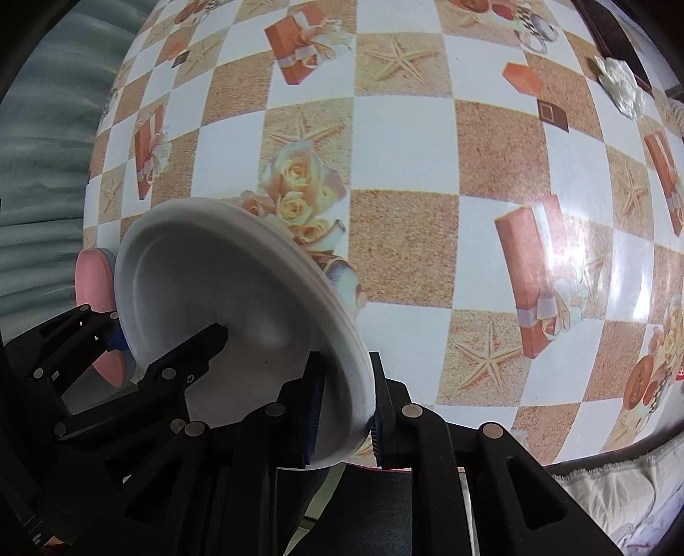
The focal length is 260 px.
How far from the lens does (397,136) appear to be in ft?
0.438

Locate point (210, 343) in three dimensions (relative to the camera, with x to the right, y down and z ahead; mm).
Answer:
(-70, 27, 126)

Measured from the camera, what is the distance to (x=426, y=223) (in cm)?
13.9

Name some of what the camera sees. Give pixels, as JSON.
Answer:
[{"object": "pink plate", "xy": [92, 278]}]

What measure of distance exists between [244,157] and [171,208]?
9.0 centimetres

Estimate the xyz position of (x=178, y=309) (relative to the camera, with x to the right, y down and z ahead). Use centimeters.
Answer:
(-10.1, 1.1, 13.8)

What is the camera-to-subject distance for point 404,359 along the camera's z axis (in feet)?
0.511

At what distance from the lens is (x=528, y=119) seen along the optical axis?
11.0cm

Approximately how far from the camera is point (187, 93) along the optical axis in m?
0.155

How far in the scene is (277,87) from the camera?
5.58 inches

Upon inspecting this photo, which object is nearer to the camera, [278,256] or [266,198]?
[278,256]

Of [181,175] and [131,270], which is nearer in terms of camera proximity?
[131,270]

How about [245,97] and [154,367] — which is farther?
[245,97]

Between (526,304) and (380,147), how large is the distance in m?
0.128

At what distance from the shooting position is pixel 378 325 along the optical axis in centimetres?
15.6

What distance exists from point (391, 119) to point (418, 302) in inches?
4.36

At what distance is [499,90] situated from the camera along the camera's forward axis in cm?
11.0

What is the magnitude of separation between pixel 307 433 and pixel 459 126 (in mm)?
169
